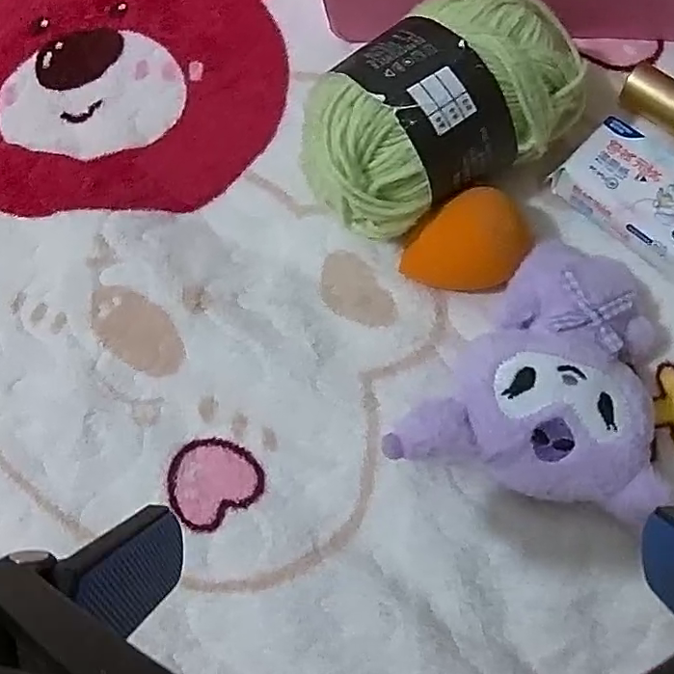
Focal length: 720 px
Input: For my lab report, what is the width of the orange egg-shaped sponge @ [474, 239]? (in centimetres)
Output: 4.5 cm
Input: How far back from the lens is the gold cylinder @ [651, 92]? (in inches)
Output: 10.9 in
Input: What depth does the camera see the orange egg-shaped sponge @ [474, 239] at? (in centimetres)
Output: 25.9 cm
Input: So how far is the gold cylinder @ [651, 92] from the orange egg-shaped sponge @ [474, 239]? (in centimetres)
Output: 10.8 cm
